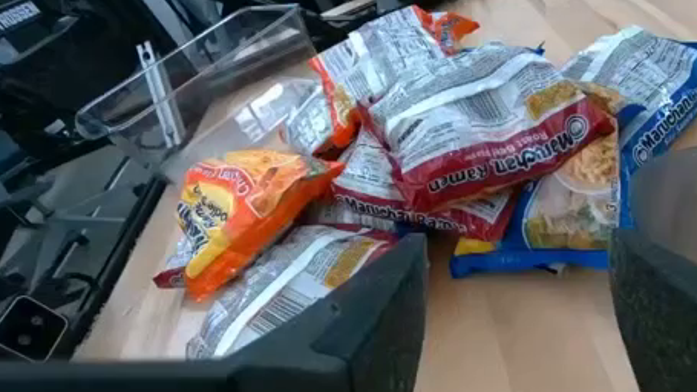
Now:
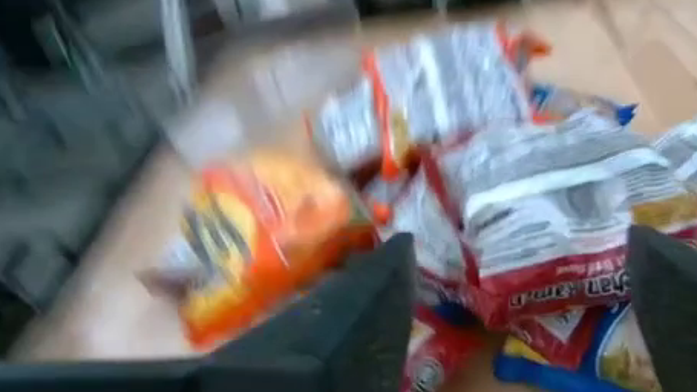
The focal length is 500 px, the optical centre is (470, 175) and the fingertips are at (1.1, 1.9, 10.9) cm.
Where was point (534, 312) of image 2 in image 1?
[456, 197]
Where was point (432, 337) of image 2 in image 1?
[382, 245]
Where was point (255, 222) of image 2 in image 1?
[231, 195]
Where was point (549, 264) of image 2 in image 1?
[457, 152]
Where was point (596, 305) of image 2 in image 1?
[510, 185]
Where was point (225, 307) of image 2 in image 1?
[215, 259]
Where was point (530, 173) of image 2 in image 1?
[435, 92]
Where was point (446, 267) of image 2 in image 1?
[388, 189]
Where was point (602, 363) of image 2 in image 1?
[528, 232]
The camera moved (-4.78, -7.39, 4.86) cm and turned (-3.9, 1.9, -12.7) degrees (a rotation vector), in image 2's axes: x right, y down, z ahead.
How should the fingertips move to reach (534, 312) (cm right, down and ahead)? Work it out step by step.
Match in image 1: (456, 197)
Lens distortion: small
Without the rotation = (456, 197) rotated by (3.9, -1.9, 12.7) degrees = (439, 158)
Shift in y = 158 - 312 = -154 px
Pixels from centre = 158 - 175 = -17 px
Depth = (focal length * move down - pixels from centre * move ahead) / shift = (500 * (-7.39) - (-17) * 4.86) / (-154) = (-3695 - (-82.62)) / (-154) = -3612.38 / (-154) = 23.5 cm
Right of the camera = (x - centre x) * depth / focal length = (534 - 470) * 23.5 / 500 = 3.0 cm
Down from the camera = (y - centre y) * depth / focal length = (312 - 175) * 23.5 / 500 = 6.4 cm
From the fingertips = (right, down, depth) - fingertips = (3.0, 6.4, 23.5) - (1.1, 1.9, 10.9) = (1.9, 4.5, 12.6) cm
Is that point where the fingertips would close? no
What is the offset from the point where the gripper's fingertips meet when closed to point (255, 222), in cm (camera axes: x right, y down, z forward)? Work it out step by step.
Match in image 1: (231, 195)
Lens distortion: small
Without the rotation = (231, 195) rotated by (3.9, -1.9, 12.7) degrees = (215, 105)
Shift in y = 105 - 222 = -117 px
Pixels from centre = 105 - 175 = -70 px
Depth = (focal length * move down - pixels from centre * move ahead) / shift = (500 * (-7.39) - (-70) * 4.86) / (-117) = (-3695 - (-340.2)) / (-117) = -3354.8 / (-117) = 28.7 cm
Right of the camera = (x - centre x) * depth / focal length = (255 - 470) * 28.7 / 500 = -12.3 cm
Down from the camera = (y - centre y) * depth / focal length = (222 - 175) * 28.7 / 500 = 2.7 cm
From the fingertips = (right, down, depth) - fingertips = (-12.3, 2.7, 28.7) - (1.1, 1.9, 10.9) = (-13.4, 0.8, 17.8) cm
Is that point where the fingertips would close? no
